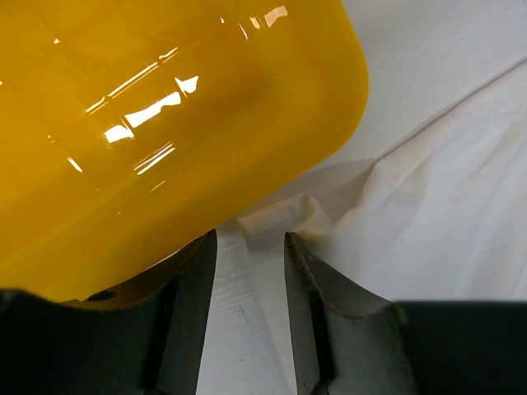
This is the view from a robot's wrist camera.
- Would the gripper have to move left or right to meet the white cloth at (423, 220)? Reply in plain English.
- The white cloth at (423, 220)? right.
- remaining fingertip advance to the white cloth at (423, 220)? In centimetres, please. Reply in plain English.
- 2.0 centimeters.
